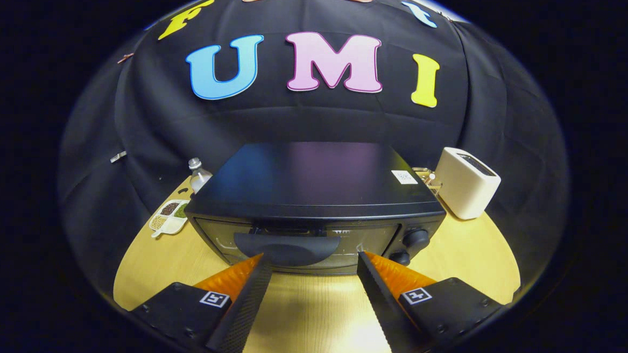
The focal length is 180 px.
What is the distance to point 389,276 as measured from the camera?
93 mm

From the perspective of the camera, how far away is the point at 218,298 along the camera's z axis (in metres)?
0.059

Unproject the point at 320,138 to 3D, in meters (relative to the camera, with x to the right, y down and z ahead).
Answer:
(0.027, -0.179, 0.709)

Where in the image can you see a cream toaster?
[466, 182]

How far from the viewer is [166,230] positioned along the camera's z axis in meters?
0.320

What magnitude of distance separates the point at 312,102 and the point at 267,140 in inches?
9.91

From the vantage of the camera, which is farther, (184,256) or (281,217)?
(184,256)

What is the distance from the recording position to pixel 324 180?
0.692ft

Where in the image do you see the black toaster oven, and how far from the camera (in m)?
(315, 200), 0.177 m

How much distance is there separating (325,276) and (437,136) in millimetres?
905

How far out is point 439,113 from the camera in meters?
0.664

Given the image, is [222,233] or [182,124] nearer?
[222,233]

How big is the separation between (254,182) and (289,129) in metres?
0.523

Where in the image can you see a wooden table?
[463, 259]

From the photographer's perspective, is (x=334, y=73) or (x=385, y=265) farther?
(x=334, y=73)

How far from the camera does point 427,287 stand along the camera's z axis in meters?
0.063

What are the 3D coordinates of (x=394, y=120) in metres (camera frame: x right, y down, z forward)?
(0.352, -0.286, 0.680)

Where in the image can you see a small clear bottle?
[198,174]

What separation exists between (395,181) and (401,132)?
2.082 ft

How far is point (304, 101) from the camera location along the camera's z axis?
0.623 meters

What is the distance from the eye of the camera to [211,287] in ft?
0.244
